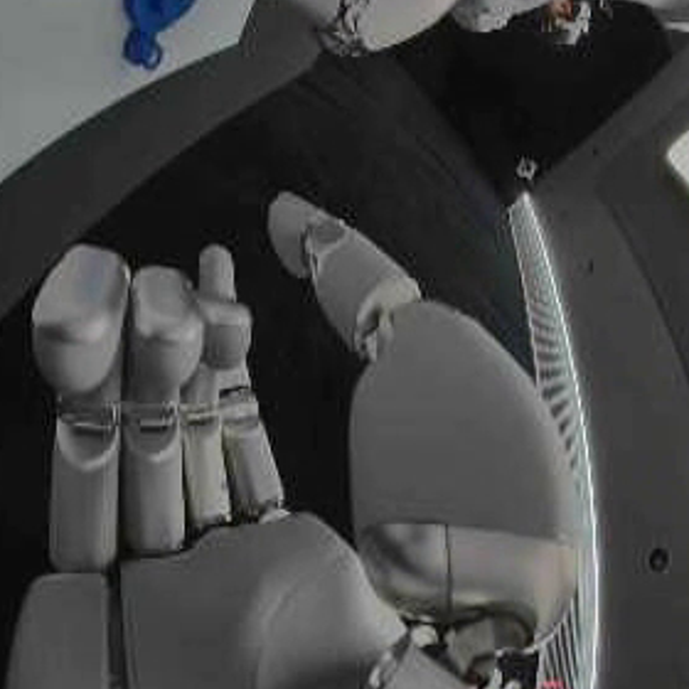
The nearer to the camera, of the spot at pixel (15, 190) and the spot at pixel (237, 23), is the spot at pixel (15, 190).
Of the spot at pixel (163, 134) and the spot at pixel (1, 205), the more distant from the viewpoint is the spot at pixel (163, 134).
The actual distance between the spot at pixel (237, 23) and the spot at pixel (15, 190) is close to 235 mm.
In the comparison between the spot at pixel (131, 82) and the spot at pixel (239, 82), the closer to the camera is the spot at pixel (131, 82).
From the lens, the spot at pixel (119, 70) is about 144 mm away.
